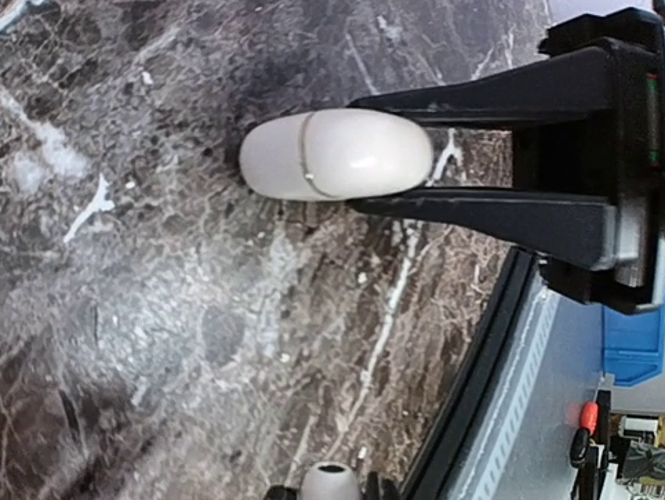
Input: What's the front-to-back distance from the spot at pixel (166, 449) to the spot at pixel (306, 399), relative to the camera (centimeters)? Round it.
Output: 4
Input: Quick one: depth of the spot at pixel (72, 401) (centimeters)? Round it.
Output: 9
Input: Is the spot at pixel (602, 29) nearer to the camera than the spot at pixel (439, 304), or the other way round?
Output: spot at pixel (602, 29)
Input: What's the range from the camera to the spot at pixel (415, 71) (centimeters)? Round it.
Output: 22
Input: Not the pixel distance, the real one: how far is the spot at pixel (602, 29) from the spot at pixel (72, 401) (centimeters)? Round it.
Output: 19
